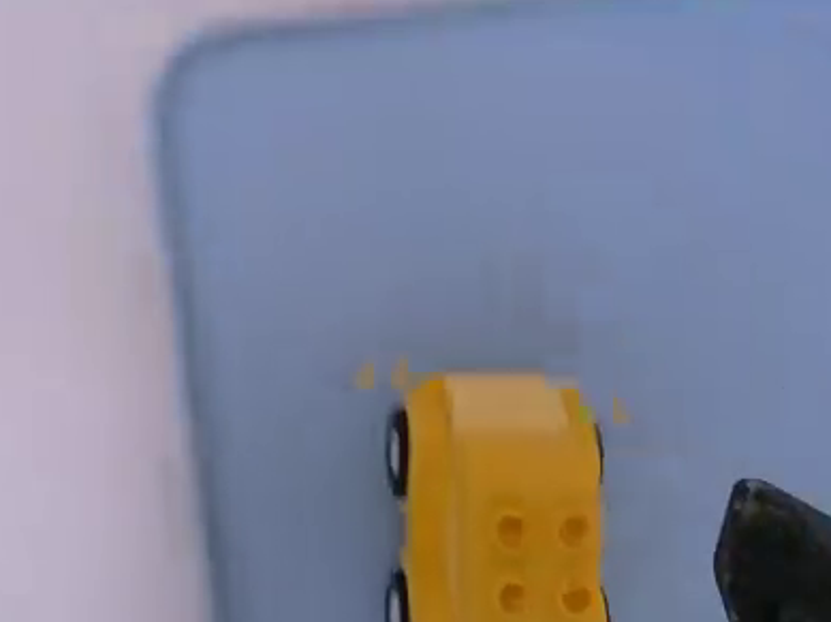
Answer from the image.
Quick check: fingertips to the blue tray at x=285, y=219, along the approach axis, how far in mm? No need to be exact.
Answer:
187 millimeters
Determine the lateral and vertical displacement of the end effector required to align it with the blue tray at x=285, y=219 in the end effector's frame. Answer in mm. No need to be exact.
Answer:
left 9 millimeters / down 49 millimeters
